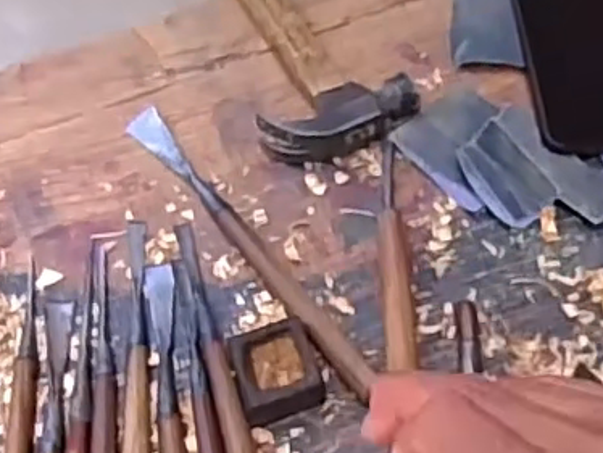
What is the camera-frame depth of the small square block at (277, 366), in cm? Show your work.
Edges: (261, 328), (292, 417)
True size across the line of sight: about 5.4 cm
Apparent size = sqrt((292 - 261)^2 + (417 - 328)^2) = 94 px
Focal length: about 900 px
Distance from the camera = focal length * true size / apparent size = 900 * 5.4 / 94 = 51.7 cm
